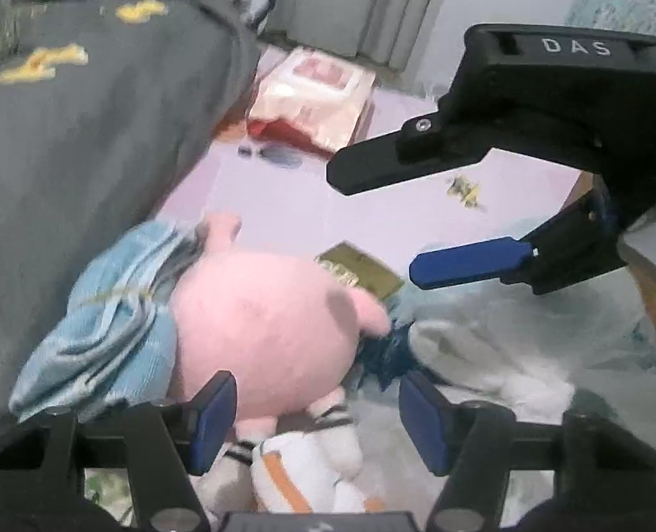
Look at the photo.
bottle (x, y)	Bottle not visible.
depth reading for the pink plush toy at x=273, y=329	7.9in.
